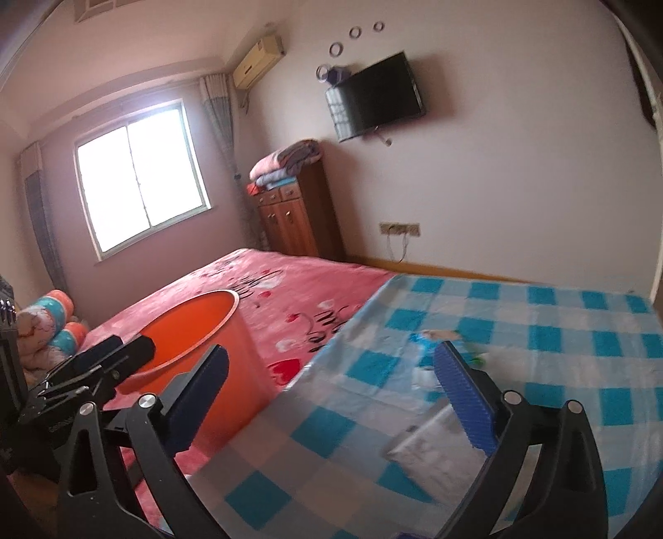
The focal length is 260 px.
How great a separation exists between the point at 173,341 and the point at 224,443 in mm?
200

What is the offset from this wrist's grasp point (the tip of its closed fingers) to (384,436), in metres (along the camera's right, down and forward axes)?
(0.051, 0.133, 0.095)

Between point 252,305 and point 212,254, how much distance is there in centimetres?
208.8

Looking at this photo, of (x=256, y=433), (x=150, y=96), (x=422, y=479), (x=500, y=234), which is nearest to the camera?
(x=422, y=479)

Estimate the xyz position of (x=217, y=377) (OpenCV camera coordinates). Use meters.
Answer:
(-0.050, 0.044, 0.096)

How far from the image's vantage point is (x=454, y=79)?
37.92 inches

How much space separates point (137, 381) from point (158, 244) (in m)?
2.661

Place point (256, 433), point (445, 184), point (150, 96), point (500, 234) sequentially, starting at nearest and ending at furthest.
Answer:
1. point (256, 433)
2. point (500, 234)
3. point (445, 184)
4. point (150, 96)

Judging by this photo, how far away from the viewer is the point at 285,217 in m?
2.289

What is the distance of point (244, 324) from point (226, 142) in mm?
2793

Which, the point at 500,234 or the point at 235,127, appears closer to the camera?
the point at 500,234

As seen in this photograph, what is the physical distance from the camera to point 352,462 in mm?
204

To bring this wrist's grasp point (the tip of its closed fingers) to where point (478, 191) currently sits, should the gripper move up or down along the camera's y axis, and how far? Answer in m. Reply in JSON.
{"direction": "up", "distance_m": 0.506}

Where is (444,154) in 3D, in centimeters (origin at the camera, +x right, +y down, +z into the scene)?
(64.2, -69.4, 126.6)

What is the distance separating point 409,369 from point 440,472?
15.7 cm

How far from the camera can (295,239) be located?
232.0 centimetres

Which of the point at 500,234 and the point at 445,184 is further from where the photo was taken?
the point at 445,184

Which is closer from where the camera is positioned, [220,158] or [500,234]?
[500,234]

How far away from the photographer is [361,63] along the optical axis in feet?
4.224

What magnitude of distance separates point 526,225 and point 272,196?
207.9 centimetres

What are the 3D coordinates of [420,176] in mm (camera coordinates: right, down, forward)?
(545, -618, 1460)

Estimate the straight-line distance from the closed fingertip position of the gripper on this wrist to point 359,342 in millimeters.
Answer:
259

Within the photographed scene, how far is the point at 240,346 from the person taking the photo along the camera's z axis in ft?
0.958

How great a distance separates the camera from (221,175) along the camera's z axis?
2.526m

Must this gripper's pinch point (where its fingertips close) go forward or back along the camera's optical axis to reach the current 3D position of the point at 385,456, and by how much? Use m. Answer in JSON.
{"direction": "forward", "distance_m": 0.073}

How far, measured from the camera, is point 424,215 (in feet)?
5.170

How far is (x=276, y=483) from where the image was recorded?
191 mm
